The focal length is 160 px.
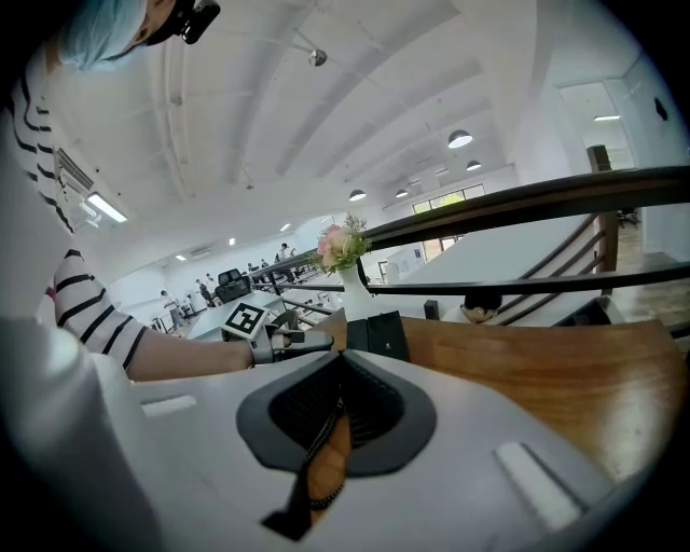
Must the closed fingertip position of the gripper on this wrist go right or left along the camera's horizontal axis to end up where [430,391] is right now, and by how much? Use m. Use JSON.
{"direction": "right", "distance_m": 0.046}

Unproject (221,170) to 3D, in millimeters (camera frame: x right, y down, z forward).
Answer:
(-3412, -2901, 3530)

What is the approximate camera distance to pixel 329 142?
4019 millimetres

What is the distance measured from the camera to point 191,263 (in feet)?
16.064

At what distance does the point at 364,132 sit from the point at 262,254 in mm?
5418

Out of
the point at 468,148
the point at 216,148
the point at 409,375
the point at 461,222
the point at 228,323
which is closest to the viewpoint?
the point at 409,375

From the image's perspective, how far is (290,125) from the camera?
304.1cm

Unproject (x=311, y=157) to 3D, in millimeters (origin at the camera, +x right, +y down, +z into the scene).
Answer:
(-987, -3639, 4468)

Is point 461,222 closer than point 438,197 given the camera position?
Yes

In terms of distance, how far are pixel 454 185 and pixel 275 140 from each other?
6357 mm

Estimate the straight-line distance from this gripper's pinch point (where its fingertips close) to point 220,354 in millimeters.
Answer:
238

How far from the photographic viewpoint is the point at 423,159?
15.995 ft

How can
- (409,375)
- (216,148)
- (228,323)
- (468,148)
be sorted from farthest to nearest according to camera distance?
(468,148)
(216,148)
(228,323)
(409,375)

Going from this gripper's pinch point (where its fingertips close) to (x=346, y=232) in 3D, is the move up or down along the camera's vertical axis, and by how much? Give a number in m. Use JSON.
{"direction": "up", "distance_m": 0.176}

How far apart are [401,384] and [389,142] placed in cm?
617.9

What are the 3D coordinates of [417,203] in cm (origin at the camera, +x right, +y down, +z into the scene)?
(317.2, -296.4, 621.6)

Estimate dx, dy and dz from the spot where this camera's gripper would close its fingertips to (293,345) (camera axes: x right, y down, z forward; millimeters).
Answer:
(-77, 72, 157)

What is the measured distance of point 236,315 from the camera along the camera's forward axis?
253mm

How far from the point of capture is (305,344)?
270 mm

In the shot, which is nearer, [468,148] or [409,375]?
[409,375]

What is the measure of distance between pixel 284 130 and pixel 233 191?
263.5 centimetres

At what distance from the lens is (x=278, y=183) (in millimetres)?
5006

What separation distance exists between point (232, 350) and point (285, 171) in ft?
19.560

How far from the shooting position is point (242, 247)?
18.361 feet

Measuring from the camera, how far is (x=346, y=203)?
20.212ft

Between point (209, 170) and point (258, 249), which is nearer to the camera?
point (209, 170)

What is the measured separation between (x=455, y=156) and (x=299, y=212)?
6185mm
